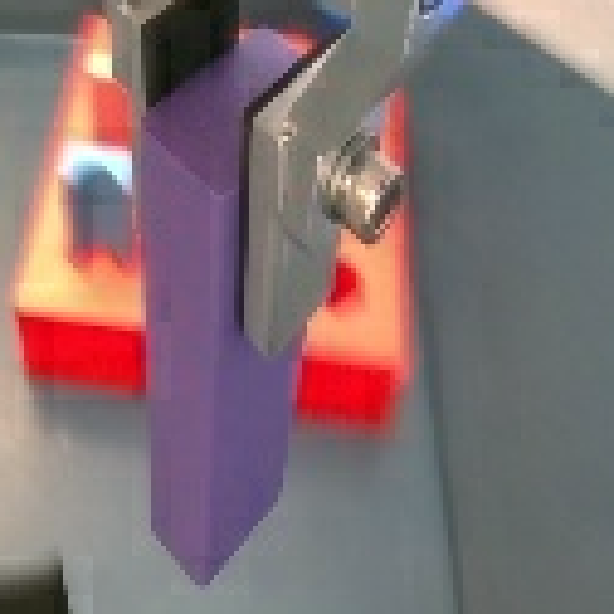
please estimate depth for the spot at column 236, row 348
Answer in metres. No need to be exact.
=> 0.15
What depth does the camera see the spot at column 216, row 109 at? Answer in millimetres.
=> 137
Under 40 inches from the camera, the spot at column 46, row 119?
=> yes
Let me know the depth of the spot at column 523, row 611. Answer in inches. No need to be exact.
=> 16
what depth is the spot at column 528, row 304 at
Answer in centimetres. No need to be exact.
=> 47
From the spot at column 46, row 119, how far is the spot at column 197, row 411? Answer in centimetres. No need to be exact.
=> 48
